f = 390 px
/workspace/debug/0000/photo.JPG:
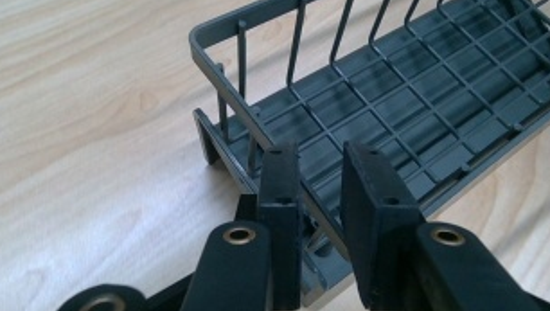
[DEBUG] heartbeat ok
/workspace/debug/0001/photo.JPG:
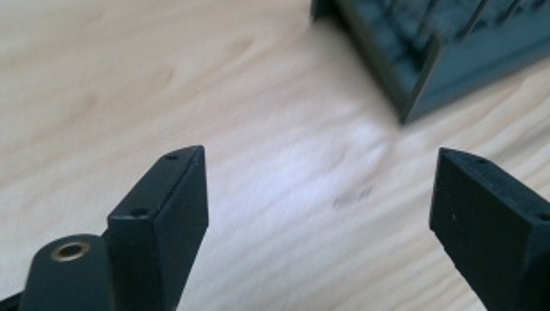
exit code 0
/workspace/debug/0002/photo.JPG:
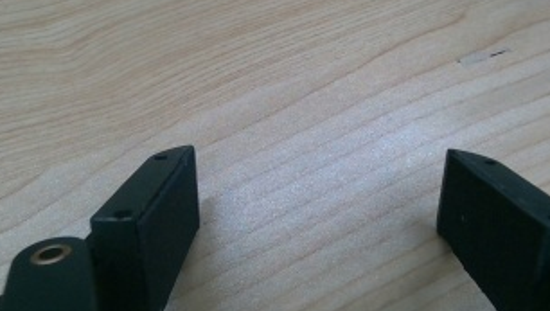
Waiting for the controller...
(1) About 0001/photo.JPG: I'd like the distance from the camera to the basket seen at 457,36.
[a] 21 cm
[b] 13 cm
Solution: a
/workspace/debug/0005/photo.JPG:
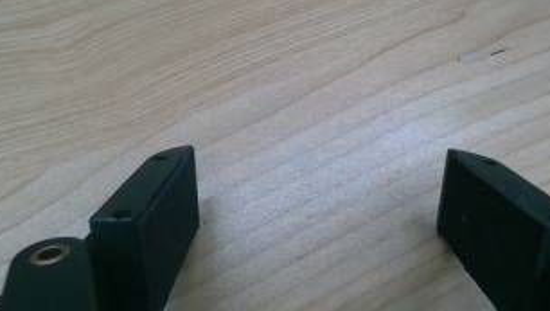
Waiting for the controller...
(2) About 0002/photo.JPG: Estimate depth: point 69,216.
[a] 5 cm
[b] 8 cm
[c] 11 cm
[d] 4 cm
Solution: c
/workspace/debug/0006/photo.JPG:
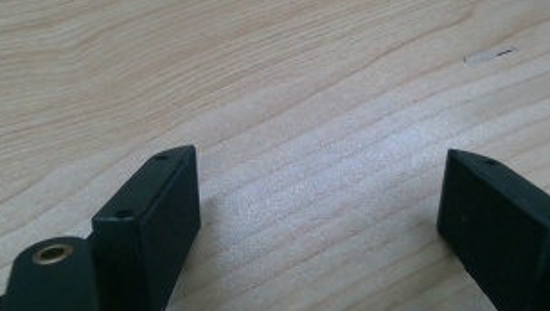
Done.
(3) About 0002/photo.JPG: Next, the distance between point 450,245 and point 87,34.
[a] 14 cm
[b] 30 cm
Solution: a
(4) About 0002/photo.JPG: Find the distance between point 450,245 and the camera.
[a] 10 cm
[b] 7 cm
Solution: a
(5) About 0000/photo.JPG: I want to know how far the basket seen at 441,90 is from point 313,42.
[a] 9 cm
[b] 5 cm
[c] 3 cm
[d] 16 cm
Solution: a
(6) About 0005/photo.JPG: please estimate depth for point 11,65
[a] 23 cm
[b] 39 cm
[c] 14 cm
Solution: c
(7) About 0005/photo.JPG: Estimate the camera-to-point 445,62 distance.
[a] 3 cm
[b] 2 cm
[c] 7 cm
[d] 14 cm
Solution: d
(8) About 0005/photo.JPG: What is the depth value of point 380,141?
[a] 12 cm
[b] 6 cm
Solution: a
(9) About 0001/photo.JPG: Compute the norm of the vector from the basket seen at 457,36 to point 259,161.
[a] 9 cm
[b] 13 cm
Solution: b
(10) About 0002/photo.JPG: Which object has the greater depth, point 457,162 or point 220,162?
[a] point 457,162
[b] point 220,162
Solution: b
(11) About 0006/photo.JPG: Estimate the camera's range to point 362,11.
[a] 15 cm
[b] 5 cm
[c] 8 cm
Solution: a
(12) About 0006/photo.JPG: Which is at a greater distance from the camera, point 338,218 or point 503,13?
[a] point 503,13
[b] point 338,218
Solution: a
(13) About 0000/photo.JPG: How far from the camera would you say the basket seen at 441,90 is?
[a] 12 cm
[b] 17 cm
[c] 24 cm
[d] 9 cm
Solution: c
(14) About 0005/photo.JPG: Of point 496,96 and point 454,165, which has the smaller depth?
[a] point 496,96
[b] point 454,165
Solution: b
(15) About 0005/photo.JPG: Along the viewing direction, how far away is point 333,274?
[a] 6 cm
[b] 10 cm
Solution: b
